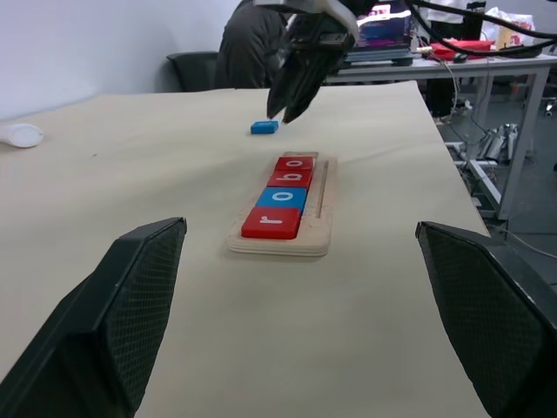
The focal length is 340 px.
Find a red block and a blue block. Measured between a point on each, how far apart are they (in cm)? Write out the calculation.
Red block: at (265, 222), depth ≈ 22.4 cm
Blue block: at (273, 196), depth ≈ 25.7 cm
Offset across the image ≈ 1.9 cm
Depth offset = 25.7 − 22.4 = 3.3 cm
Straight-line distance = √(offset across the image² + depth offset²) = √(1.9² + 3.3²) = 3.8 cm
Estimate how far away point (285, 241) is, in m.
0.211
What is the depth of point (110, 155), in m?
0.419
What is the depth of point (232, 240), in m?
0.217
